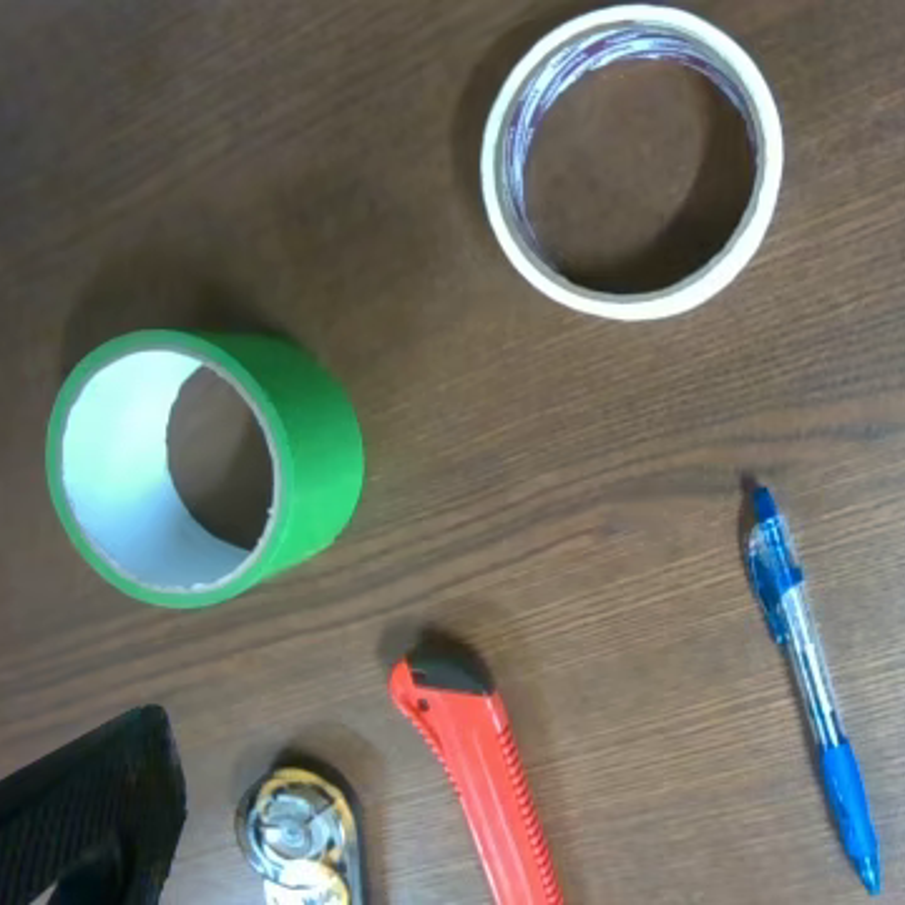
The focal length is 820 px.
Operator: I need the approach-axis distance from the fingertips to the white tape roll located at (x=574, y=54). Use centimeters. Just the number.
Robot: 20.3
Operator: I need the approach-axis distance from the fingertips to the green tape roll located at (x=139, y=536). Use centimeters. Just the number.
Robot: 17.2
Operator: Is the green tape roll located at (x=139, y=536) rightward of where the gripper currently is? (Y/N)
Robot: N
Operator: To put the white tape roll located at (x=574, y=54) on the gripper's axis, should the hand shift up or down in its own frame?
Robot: up
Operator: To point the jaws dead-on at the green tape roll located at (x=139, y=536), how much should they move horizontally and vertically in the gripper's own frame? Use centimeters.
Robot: 15.4 left, 7.4 down
